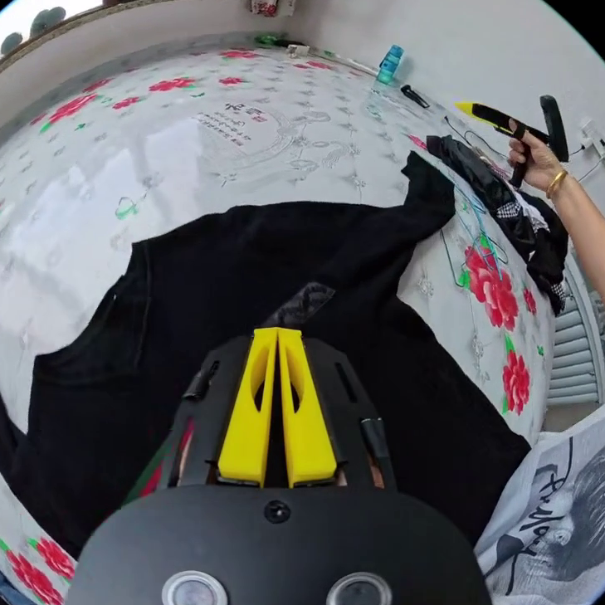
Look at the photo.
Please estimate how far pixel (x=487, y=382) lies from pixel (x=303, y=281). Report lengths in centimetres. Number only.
33.9

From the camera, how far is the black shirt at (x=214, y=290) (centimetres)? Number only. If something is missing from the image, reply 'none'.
23.2

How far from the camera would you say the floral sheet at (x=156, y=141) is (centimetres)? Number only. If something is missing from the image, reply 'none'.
32.2

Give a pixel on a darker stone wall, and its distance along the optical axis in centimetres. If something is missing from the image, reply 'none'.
none

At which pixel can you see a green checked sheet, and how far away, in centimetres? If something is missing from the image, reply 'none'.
none

